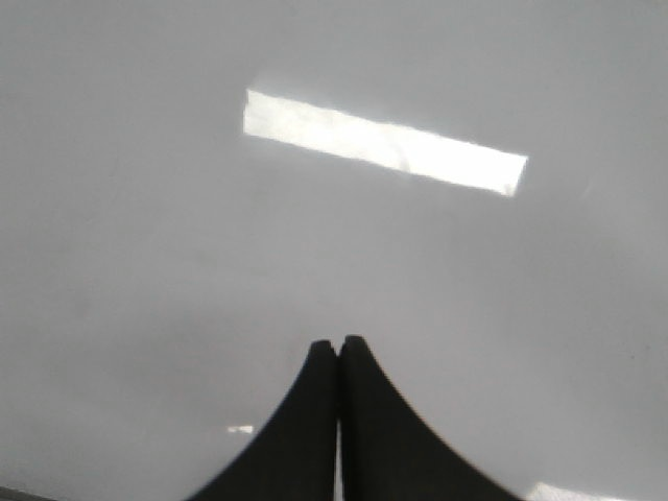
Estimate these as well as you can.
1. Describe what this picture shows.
A dark, pointed gripper is in front of a smooth, pale grey surface that has a bright white rectangular strip in its upper part.
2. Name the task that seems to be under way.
Approaching a pale grey surface
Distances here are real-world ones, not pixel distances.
3. Checking: how far is point (549, 227) from point (278, 437)?
about 161 millimeters
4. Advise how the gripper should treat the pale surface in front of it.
Approach it slowly and make only light contact so the surface isn't scratched.
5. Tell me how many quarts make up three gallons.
Three gallons make 12 quarts.
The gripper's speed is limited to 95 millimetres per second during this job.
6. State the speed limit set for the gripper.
The gripper's speed limit is 95 millimetres per second.
7. Let me check the distance from point (133, 362) to the spot at (124, 229).
about 49 millimeters
8. Using depth, how far is point (339, 305) from point (171, 92)?
about 111 millimeters
9. how far is point (359, 80) from point (124, 32) in real life
about 100 millimeters
